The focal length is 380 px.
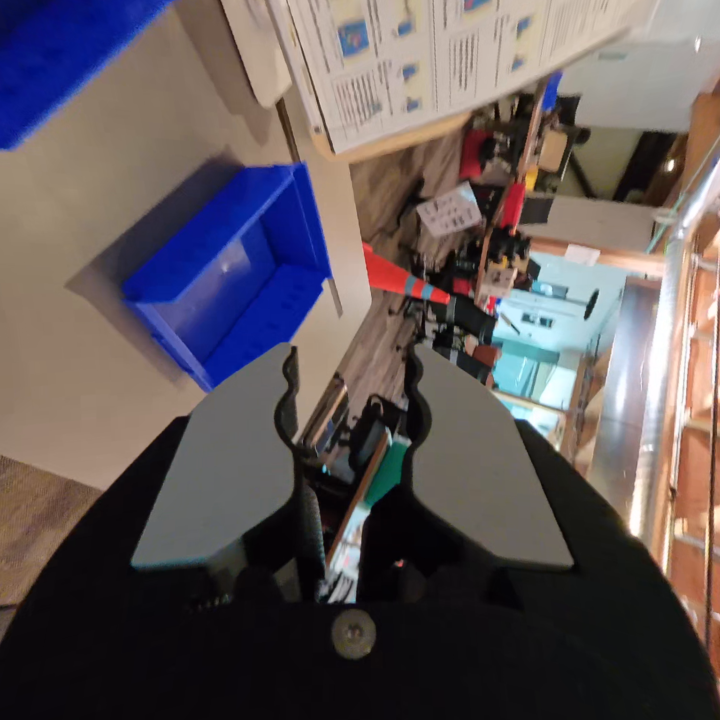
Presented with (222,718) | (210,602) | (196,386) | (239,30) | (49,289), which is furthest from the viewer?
(196,386)

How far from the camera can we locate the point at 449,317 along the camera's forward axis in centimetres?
347.1

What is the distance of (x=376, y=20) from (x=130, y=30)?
0.272 m

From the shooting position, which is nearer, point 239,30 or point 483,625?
point 483,625

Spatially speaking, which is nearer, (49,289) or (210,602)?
(210,602)

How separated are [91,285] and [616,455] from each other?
5265mm

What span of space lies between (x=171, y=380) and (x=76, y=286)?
0.185 meters

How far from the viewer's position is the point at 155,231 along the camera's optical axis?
0.464 metres

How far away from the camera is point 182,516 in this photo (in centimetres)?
6.7

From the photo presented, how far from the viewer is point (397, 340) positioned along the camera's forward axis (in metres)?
4.274

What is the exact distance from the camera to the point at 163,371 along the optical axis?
0.530 m

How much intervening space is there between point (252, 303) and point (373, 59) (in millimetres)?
384

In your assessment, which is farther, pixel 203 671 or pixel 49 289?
pixel 49 289

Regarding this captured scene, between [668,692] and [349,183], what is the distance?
36.46 inches

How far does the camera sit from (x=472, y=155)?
4373mm

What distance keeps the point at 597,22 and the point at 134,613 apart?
2.418 ft

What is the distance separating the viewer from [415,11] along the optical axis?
437mm

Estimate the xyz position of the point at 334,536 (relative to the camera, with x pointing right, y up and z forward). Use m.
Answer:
(-0.143, -0.968, 2.017)

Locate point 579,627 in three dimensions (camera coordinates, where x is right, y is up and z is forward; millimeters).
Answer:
(32, -39, 54)

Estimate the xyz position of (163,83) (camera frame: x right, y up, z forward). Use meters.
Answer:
(-0.218, 0.302, 0.425)

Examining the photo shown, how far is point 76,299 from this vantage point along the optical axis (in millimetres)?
400

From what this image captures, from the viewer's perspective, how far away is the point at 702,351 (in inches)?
179.98

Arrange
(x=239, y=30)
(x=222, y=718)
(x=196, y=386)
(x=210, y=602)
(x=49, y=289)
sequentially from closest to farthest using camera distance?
(x=222, y=718) < (x=210, y=602) < (x=49, y=289) < (x=239, y=30) < (x=196, y=386)
